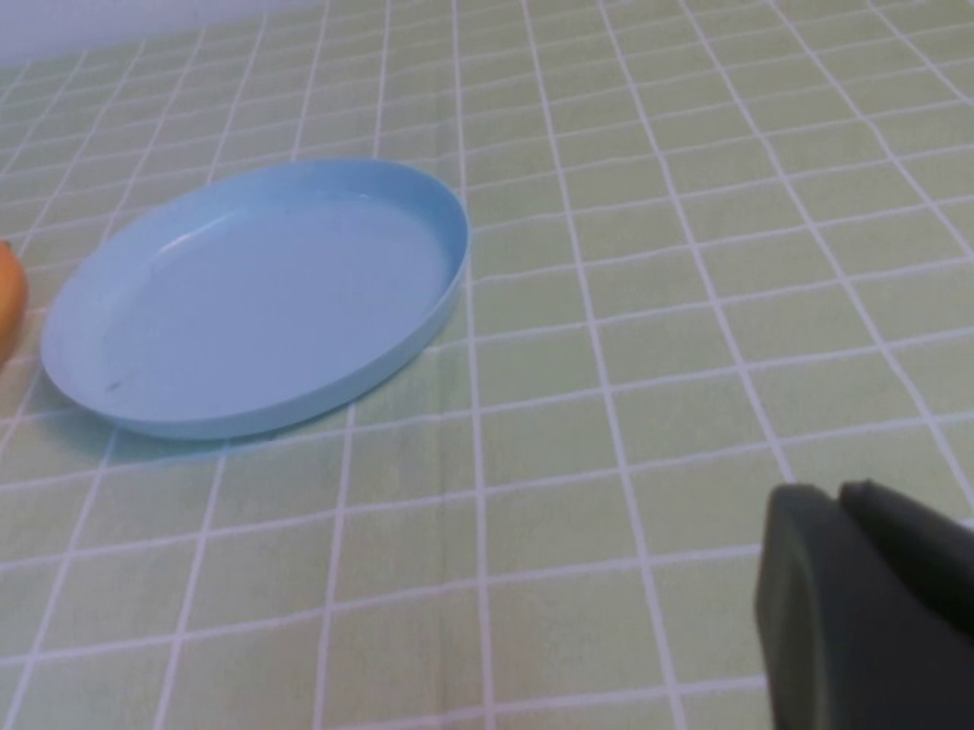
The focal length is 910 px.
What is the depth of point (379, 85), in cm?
55.4
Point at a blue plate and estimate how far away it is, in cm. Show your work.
Position in the image: (251, 297)
Edge pixels: (52, 383), (466, 222)
Span in pixels = √((466 - 52)² + (383 - 222)²) = 444 px
Physical span ≈ 18.0 cm
Depth = focal length · physical span / span in pixels = 910 · 18.0 / 444 = 36.9 cm
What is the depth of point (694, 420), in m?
0.32
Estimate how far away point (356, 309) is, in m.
0.39
